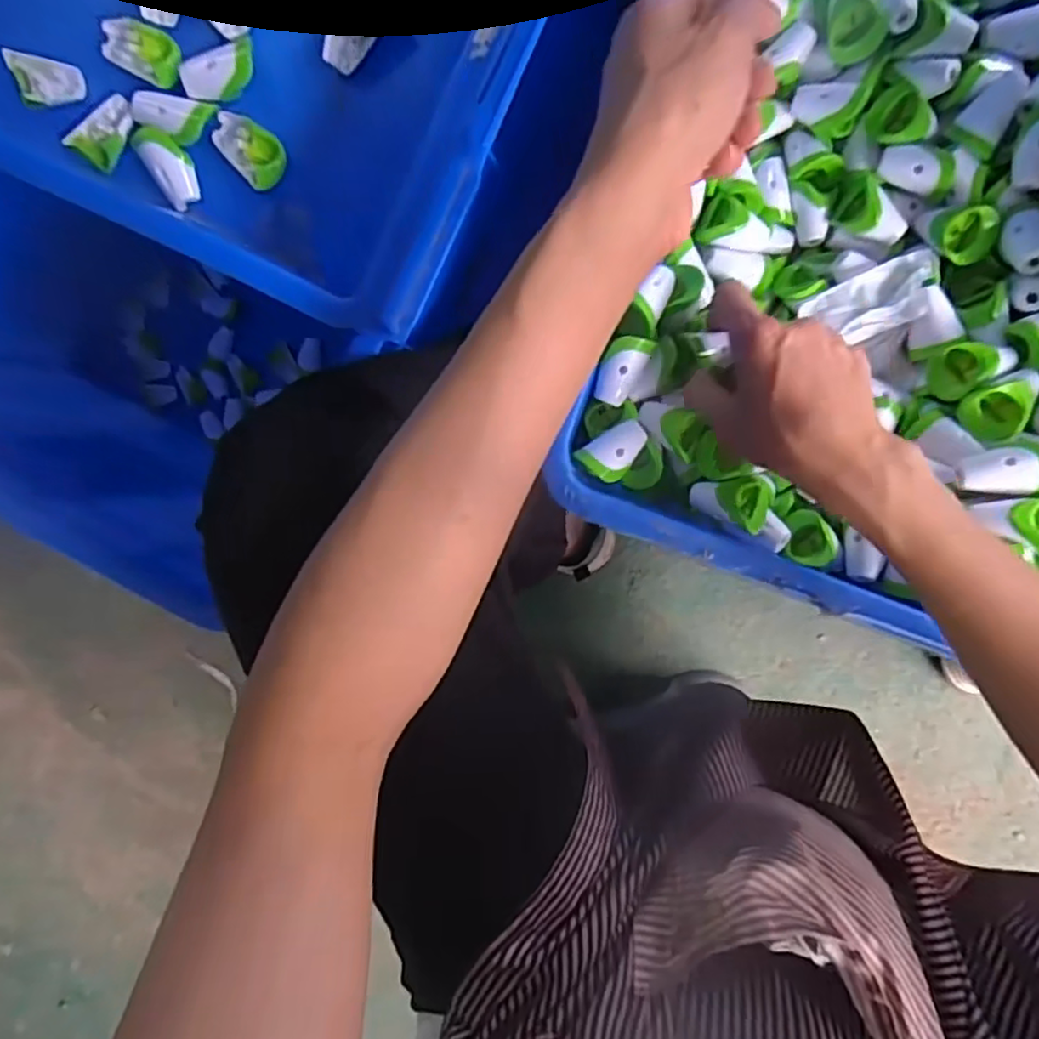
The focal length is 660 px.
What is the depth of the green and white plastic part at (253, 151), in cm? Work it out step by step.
Edges: (217, 115), (281, 180)
True span ≈ 5.4 cm
Apparent span = √((281 − 217)² + (180 − 115)²) = 91 px
Depth = focal length × true span / apparent span = 660 × 5.4 / 91 = 39.2 cm
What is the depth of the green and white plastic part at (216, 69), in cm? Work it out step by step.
Edges: (178, 69), (253, 69)
True span ≈ 4.3 cm
Apparent span = 253 − 178 = 75 px
Depth = focal length × true span / apparent span = 660 × 4.3 / 75 = 37.8 cm
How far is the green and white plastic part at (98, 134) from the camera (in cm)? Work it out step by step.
Edges: (126, 99), (83, 158)
True span ≈ 4.4 cm
Apparent span = √((126 − 83)² + (158 − 99)²) = 73 px
Depth = focal length × true span / apparent span = 660 × 4.4 / 73 = 39.8 cm
